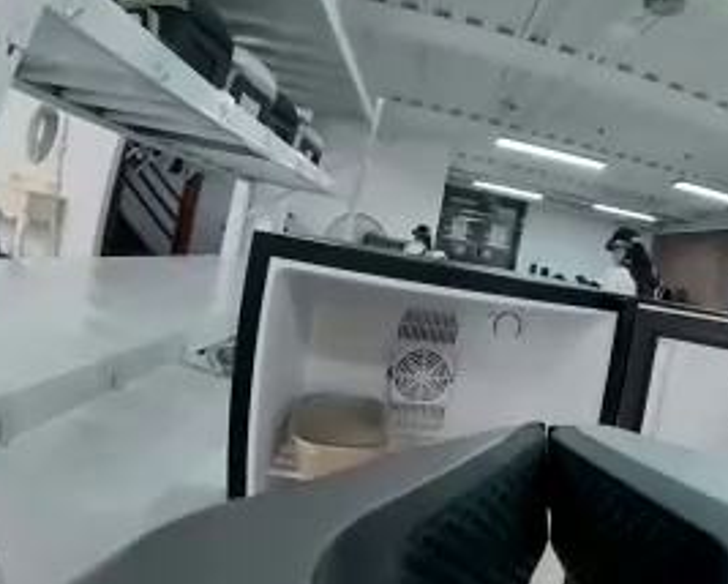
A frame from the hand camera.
Say the depth of the point at (279, 353).
About 1.6 feet
The point at (552, 110) and the point at (483, 181): which is further from the camera?
The point at (483, 181)
Find the tan container. Give the pixel, then the depth in feet. (Use 'none' if it's out of view.)
(334, 427), 1.7 feet
